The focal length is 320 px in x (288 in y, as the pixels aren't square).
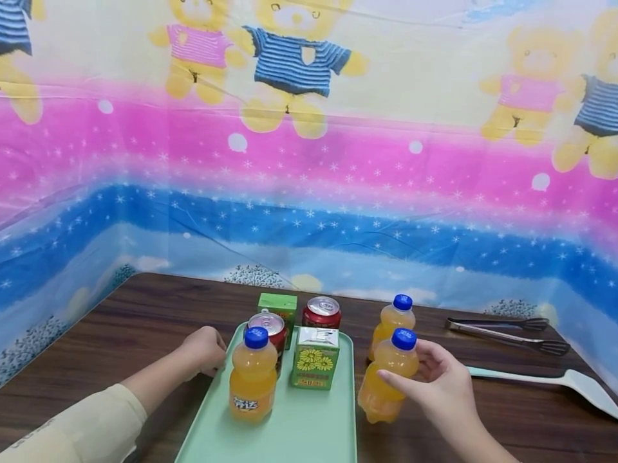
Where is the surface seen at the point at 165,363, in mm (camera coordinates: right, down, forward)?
(-174, 179, 398)

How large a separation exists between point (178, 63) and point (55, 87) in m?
0.20

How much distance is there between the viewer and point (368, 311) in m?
0.72

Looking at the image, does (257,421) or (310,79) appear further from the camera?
(310,79)

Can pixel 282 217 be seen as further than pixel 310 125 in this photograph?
Yes

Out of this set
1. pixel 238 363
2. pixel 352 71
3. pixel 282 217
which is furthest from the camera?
pixel 282 217

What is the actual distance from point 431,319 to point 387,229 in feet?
0.82

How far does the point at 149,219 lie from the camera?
0.73m

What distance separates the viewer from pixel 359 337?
647 millimetres

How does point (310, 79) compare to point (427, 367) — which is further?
point (310, 79)

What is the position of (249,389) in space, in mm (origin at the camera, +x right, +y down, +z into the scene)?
(-75, 226, 416)

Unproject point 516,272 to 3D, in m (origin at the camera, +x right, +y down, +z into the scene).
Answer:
(0.483, 0.105, 0.728)

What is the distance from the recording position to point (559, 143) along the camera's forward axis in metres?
0.63

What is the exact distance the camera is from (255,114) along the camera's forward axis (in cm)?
63.8

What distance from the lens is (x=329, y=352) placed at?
18.70 inches

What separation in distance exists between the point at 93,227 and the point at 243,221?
28.6 centimetres

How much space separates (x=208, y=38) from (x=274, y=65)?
0.12 meters

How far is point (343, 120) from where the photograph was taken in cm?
65.5

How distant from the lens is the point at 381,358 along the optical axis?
41.4cm

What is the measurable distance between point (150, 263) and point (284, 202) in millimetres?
352

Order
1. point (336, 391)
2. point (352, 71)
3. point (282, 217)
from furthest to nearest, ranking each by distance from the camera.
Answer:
point (282, 217)
point (352, 71)
point (336, 391)

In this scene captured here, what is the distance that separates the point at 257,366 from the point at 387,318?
233mm

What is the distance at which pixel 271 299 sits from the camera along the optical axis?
55.4cm
